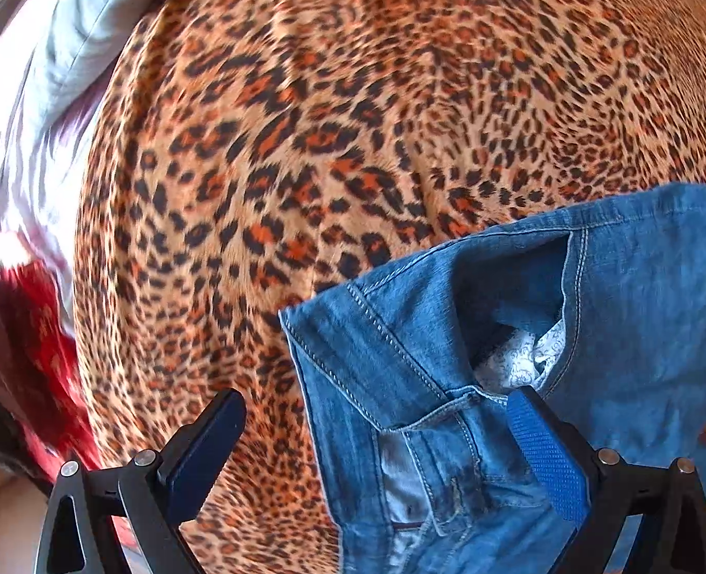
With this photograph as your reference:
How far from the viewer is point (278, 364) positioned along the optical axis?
0.163 meters

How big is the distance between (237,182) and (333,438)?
14.2cm

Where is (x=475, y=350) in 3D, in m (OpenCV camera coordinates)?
(0.061, 0.032, 0.149)

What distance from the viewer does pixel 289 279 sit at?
0.156m

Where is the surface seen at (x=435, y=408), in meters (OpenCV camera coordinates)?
(0.038, 0.057, 0.138)

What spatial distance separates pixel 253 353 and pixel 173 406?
0.072 meters

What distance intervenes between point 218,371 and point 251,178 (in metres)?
0.105

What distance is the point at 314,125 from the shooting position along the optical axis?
0.147 metres

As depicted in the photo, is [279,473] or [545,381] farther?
[279,473]

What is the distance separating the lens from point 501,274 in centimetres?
13.7

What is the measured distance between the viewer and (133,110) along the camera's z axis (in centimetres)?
14.7

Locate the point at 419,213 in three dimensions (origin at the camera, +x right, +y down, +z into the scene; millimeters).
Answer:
(32, -36, 150)

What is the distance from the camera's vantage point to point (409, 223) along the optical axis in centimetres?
15.1

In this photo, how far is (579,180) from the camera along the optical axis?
0.474 feet

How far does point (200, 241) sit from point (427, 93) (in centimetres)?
14.3

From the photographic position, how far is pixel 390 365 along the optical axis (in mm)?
135

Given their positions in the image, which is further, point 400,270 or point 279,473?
point 279,473

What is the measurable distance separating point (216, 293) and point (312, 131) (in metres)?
0.097

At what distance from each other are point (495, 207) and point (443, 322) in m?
0.071

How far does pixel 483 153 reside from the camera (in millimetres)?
146
